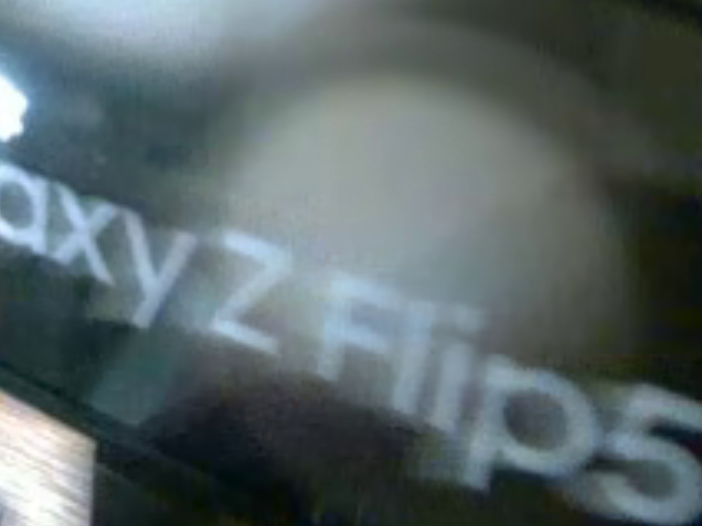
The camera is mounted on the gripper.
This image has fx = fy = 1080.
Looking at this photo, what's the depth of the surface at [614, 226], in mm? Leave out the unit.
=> 50
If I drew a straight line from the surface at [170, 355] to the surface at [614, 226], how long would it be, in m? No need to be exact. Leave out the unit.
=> 0.03
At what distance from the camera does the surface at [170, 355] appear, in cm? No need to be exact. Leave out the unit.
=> 6
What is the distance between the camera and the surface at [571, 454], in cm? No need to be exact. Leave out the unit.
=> 5
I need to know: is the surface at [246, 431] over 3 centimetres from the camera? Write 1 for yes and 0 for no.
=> 1
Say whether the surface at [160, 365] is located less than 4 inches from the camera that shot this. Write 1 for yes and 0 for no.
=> 1
